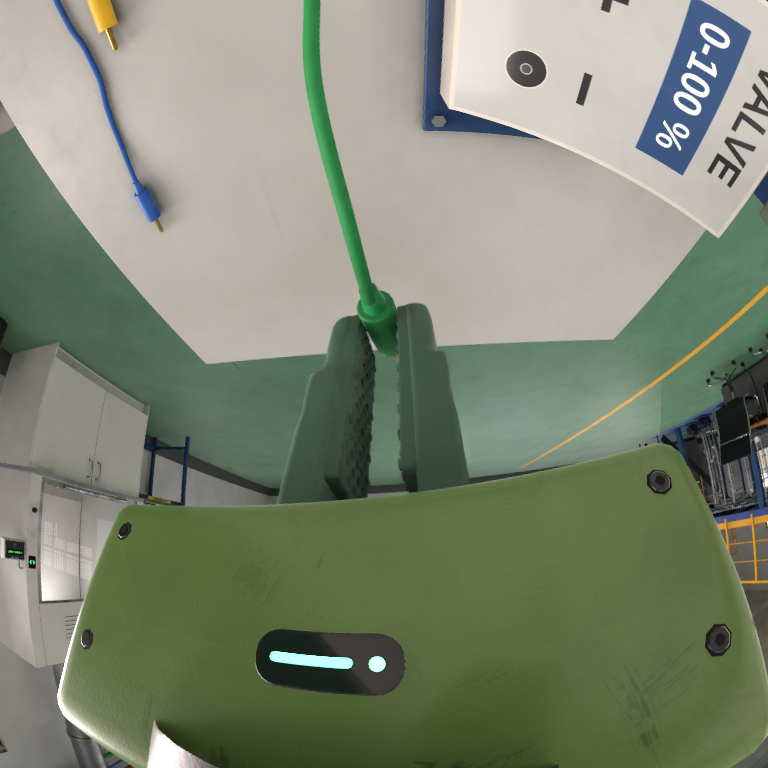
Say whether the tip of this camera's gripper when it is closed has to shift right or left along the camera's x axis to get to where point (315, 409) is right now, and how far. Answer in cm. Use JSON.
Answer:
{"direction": "left", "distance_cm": 1.8}

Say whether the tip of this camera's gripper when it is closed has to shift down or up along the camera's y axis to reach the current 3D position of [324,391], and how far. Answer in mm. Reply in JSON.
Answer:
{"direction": "down", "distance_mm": 31}

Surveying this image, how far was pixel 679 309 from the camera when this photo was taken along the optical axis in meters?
1.74

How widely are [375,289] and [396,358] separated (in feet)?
0.17

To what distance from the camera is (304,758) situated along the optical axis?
23 mm

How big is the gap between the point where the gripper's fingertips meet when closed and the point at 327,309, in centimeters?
26.8

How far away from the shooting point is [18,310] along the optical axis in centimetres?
127.3

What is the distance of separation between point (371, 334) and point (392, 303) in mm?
15

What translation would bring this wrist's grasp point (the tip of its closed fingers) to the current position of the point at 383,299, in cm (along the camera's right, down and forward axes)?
(-0.1, 0.2, -3.2)

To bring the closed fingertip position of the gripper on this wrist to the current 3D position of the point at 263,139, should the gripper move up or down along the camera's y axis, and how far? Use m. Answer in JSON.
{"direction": "up", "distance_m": 0.143}

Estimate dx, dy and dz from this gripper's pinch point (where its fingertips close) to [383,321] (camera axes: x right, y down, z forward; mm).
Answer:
(-1, 8, -29)

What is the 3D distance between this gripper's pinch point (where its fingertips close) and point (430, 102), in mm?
159

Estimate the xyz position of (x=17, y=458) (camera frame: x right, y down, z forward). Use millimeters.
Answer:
(-2304, 468, 1322)

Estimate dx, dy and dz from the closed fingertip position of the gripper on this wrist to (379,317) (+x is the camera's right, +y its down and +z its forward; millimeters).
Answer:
(-2, 7, -30)

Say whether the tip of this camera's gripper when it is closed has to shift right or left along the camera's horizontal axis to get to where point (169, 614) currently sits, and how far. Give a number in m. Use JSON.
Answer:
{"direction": "left", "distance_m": 0.034}

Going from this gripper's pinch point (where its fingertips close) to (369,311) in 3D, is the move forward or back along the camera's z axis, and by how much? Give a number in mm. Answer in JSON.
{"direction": "back", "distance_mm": 31}

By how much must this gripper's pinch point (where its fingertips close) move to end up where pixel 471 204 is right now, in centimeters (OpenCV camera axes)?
(7.3, -12.3, 12.3)

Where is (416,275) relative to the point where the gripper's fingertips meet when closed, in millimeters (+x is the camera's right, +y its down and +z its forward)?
(32, -83, 208)

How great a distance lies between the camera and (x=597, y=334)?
1.553 ft
